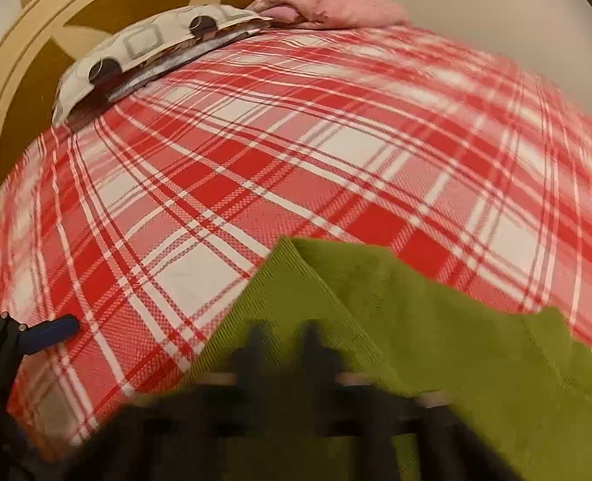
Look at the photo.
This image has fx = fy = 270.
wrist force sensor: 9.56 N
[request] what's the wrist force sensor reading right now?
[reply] the wrist force sensor reads 9.56 N.
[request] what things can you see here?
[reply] green cloth, checked sheet, patterned pillow, pink fabric, dark gripper
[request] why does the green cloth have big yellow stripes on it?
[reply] it doesn't, it's plain green
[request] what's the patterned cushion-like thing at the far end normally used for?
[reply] it looks like a pillow, which is normally used for resting your head on.
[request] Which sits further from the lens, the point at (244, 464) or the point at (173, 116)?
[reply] point at (173, 116)
